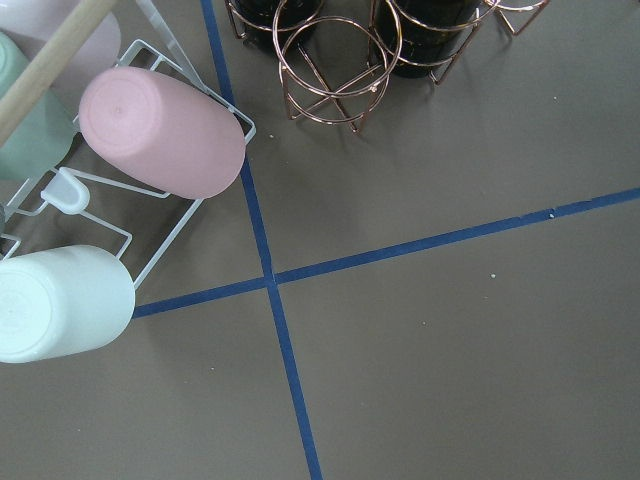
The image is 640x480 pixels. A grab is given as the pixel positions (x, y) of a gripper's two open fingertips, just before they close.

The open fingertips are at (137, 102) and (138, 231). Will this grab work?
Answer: No

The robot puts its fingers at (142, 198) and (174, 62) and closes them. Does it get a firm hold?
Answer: Yes

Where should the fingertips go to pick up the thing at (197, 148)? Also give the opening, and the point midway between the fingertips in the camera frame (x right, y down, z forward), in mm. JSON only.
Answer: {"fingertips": [[161, 193], [166, 64]], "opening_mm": 83, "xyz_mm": [-99, -72, 295]}

